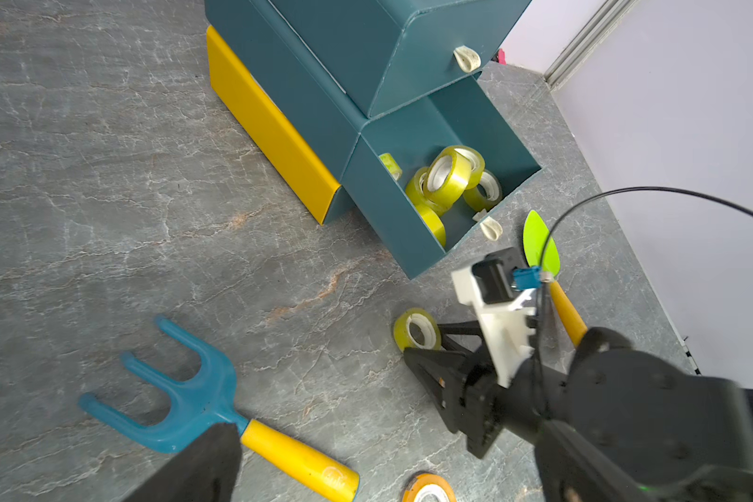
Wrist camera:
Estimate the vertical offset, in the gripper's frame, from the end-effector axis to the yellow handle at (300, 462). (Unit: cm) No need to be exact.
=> 16 down
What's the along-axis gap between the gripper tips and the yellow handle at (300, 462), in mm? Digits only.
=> 92
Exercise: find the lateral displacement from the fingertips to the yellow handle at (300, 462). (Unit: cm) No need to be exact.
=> 6 left
